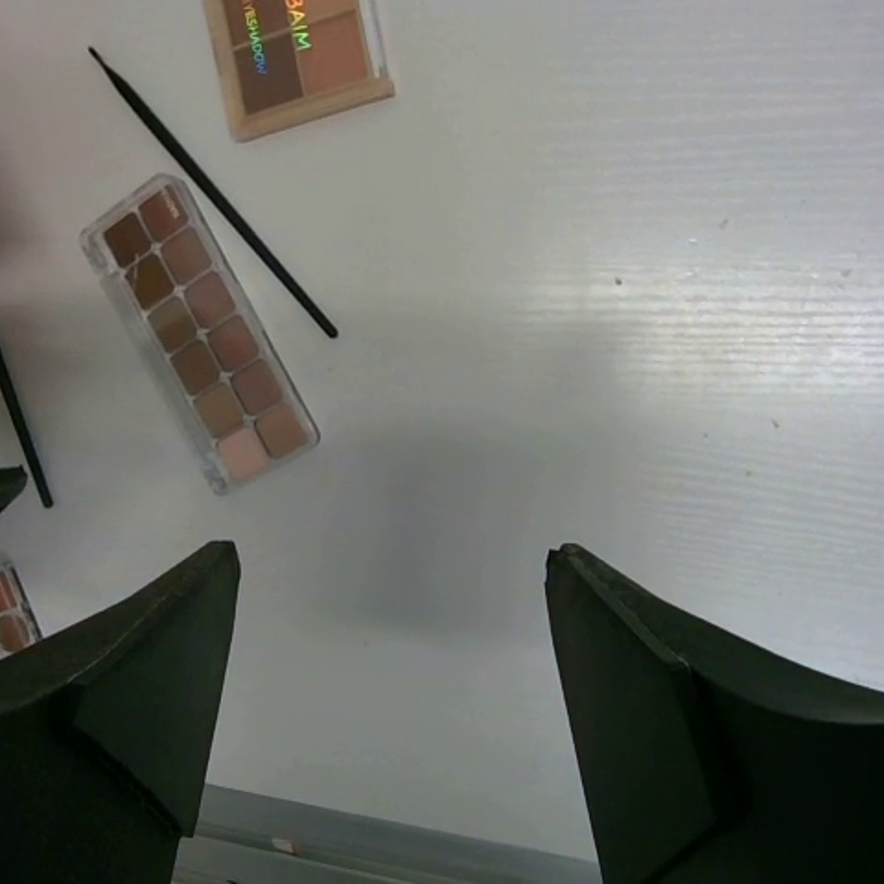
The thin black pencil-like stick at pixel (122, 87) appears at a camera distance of 30.5 cm.
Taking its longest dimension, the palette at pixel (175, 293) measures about 13.2 cm.
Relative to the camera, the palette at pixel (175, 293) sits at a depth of 31.2 cm.
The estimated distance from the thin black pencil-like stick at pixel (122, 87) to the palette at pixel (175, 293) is 8.9 cm.
